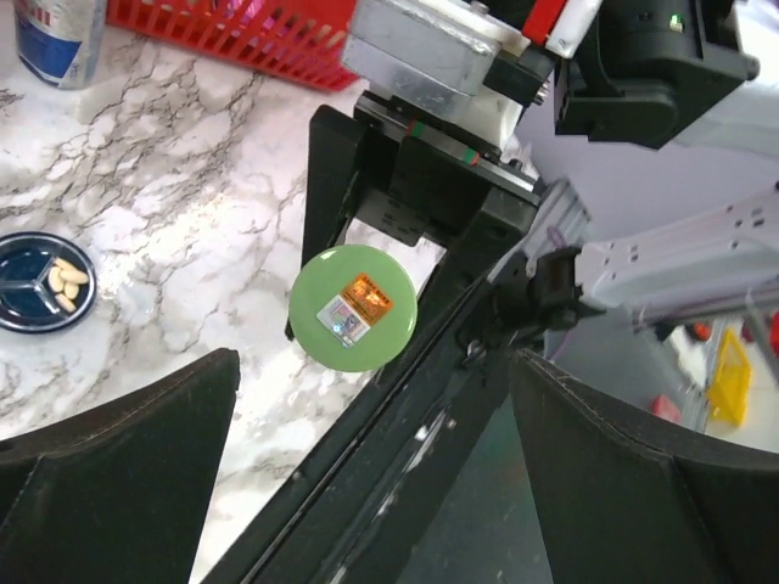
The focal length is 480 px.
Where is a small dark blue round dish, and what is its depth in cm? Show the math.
Location: (31, 310)
Opposite edges: (48, 234), (48, 331)
Size in pixels = 331 − 234 = 97 px
Real size ≈ 7.1 cm
Distance = focal length × real size / size in pixels = 480 × 7.1 / 97 = 35.1 cm
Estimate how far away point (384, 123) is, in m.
0.191
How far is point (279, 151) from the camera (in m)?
0.492
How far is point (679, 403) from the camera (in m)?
0.906
